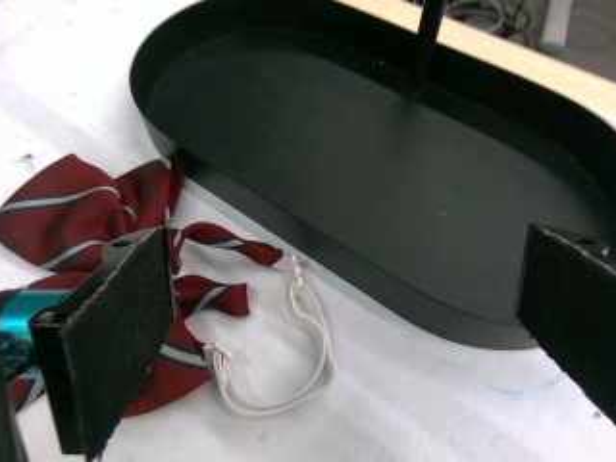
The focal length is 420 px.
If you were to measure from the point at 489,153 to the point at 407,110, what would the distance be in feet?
0.185

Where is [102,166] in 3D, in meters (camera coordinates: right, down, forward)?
(-0.118, -0.037, 0.238)

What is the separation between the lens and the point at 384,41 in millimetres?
276

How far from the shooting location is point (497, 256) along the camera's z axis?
0.211m

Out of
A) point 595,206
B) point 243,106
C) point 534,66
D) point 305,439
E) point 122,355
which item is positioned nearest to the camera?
point 122,355

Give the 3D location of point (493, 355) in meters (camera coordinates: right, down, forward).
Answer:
(0.082, 0.055, 0.186)

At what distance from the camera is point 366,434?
0.167 metres

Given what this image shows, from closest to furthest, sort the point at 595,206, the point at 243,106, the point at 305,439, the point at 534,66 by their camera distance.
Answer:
the point at 305,439 → the point at 595,206 → the point at 243,106 → the point at 534,66

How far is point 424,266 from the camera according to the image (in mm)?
208

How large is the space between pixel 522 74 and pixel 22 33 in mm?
372

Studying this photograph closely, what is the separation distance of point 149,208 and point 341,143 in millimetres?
116

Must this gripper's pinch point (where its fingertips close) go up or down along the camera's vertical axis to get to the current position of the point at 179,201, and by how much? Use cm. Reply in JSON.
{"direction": "up", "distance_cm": 2.3}

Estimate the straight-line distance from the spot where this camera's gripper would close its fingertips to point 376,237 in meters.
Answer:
0.107

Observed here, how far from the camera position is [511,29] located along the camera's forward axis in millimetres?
1419

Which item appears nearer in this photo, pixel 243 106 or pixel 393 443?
pixel 393 443

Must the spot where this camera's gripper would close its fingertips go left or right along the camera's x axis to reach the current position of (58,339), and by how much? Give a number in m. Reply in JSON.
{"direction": "left", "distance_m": 0.041}

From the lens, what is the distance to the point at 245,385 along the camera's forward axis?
0.578 feet

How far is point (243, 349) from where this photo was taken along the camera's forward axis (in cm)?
18.4

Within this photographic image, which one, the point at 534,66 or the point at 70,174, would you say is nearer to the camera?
the point at 70,174

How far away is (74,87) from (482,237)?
0.272 metres

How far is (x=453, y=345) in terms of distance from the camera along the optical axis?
0.616 ft

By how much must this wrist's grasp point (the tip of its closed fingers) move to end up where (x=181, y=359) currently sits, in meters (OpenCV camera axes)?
(-0.055, 0.043, 0.047)

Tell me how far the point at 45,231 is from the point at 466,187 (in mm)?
222

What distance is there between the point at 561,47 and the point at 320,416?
4.956ft

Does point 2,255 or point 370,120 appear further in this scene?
point 370,120

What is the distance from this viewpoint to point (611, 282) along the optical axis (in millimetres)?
74

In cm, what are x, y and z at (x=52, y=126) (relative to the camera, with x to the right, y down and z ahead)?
(-15.8, -6.5, 25.5)
